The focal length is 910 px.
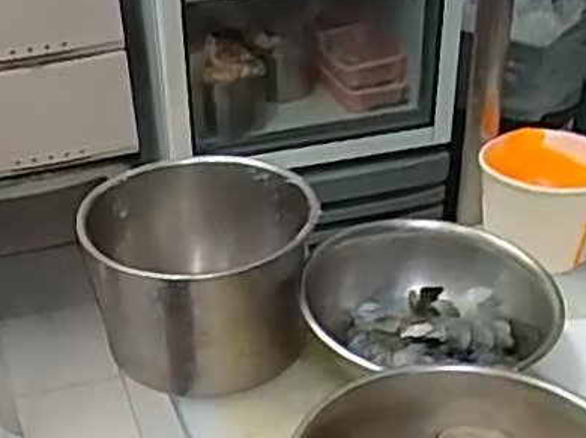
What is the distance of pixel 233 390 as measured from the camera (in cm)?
59.0

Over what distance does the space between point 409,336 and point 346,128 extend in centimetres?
138.2

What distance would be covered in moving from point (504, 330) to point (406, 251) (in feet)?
0.287

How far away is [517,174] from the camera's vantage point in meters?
0.717

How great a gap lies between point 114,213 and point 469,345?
0.253 metres

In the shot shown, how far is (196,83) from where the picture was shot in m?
1.807

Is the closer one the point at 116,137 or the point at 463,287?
the point at 463,287

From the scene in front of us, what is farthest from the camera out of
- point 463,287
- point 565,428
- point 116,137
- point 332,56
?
point 332,56

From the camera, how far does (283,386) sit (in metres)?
0.572

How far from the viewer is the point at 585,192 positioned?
73.7 cm

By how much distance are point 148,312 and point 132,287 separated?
0.019m

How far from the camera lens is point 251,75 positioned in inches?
72.62

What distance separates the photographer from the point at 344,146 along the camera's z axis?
1.868m

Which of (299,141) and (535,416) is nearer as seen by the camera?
(535,416)

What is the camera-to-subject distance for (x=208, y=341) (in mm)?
553

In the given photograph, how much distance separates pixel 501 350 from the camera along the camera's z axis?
0.560m

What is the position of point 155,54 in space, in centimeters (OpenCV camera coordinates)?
(-34.1, -40.7, 225.7)

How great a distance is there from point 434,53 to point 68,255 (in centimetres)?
109.3

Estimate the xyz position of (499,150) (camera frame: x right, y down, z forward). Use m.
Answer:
(0.154, -0.051, 0.708)

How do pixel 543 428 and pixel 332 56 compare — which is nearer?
pixel 543 428

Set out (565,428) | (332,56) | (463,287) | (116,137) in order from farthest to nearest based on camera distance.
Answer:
(332,56)
(116,137)
(463,287)
(565,428)

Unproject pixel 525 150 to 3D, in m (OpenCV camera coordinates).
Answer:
(0.173, -0.051, 0.711)

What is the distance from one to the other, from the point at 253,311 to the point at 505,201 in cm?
27.0
